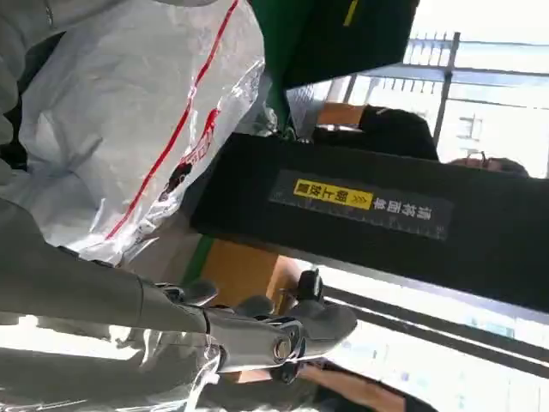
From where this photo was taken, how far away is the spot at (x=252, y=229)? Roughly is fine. 439 millimetres.
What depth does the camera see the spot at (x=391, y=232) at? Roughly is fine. 399 millimetres.
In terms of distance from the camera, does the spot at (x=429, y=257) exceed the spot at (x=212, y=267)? No.
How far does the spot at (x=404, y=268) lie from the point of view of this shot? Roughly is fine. 380 millimetres.
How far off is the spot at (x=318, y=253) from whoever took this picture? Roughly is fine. 408 millimetres.
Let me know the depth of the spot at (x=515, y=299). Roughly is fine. 346 millimetres.
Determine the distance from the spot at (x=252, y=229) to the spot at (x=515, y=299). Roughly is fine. 271 millimetres.
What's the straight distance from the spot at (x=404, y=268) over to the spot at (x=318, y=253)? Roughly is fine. 89 millimetres.
